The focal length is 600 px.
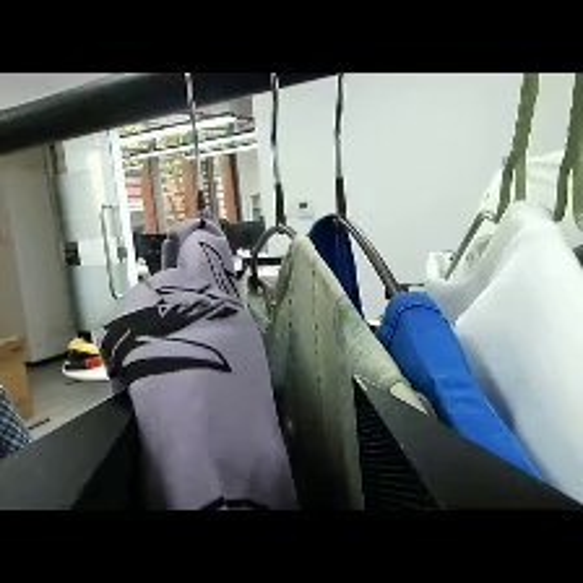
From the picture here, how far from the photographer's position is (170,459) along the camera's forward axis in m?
0.09

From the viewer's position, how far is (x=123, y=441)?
0.291 ft
